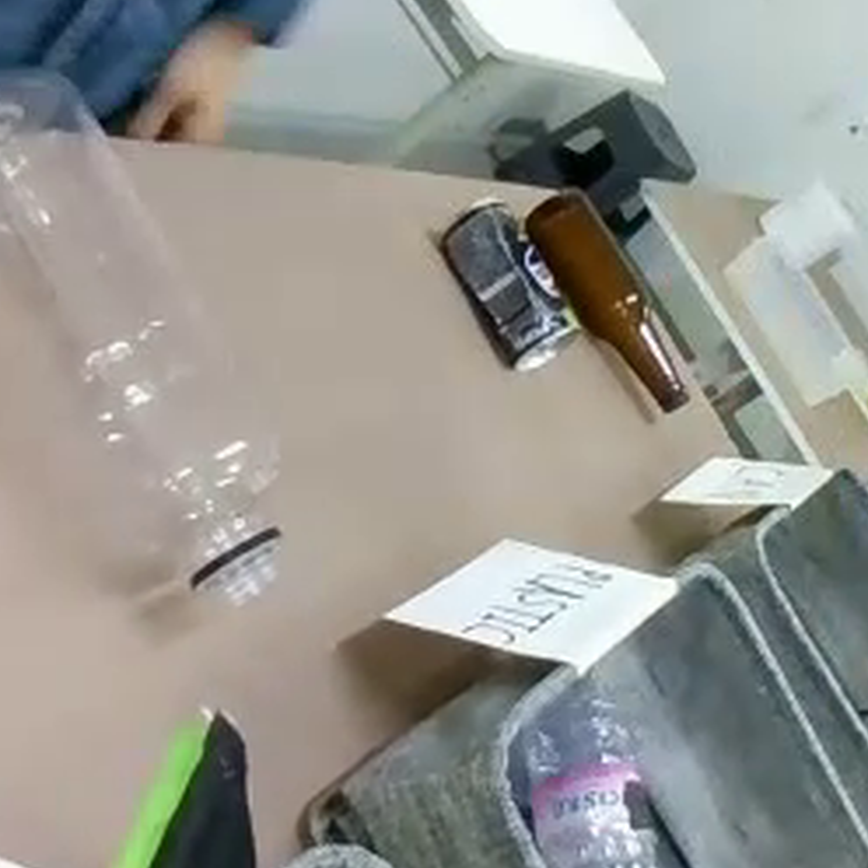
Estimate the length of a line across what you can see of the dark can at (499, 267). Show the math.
Actual size ≈ 11.6 cm
Edge pixels: (467, 210), (551, 360)
Size in the image = √((551 − 467)² + (360 − 210)²) = 172 px
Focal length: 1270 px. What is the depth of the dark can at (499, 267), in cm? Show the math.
Distance = focal length × actual size / size in the image = 1270 × 11.6 / 172 = 85.7 cm
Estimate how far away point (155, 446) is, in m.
0.545
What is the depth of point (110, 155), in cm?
62.5
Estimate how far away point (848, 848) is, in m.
0.671
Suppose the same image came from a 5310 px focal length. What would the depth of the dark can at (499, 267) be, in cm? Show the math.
Distance = focal length × actual size / size in the image = 5310 × 11.6 / 172 = 358.1 cm
